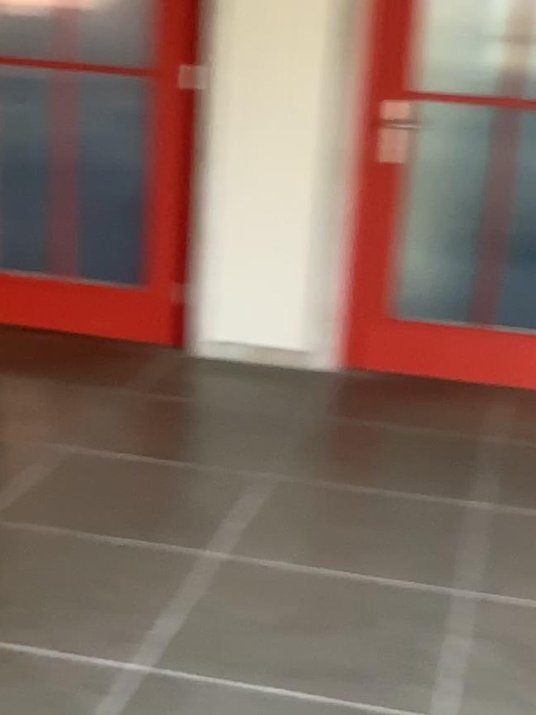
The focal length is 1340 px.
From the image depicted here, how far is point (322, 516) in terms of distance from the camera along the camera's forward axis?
3900 millimetres

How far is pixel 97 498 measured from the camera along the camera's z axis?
393 cm

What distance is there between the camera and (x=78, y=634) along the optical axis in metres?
3.09

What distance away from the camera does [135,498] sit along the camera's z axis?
394cm

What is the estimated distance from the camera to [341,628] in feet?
10.6

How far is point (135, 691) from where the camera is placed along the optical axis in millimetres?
2859

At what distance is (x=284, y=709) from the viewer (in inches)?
111
